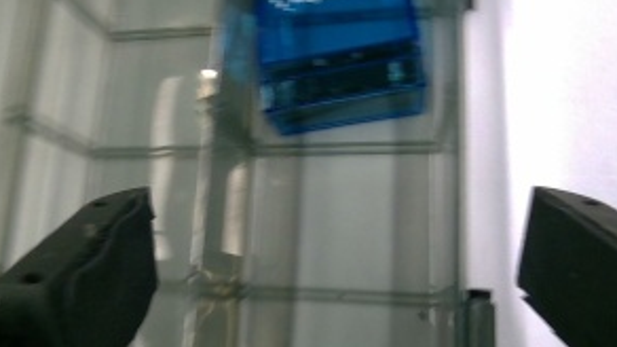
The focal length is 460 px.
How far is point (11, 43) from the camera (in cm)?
19.5
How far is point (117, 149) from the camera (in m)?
0.173
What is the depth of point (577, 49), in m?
0.146
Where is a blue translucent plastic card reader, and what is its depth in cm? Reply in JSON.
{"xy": [341, 75], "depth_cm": 13.7}
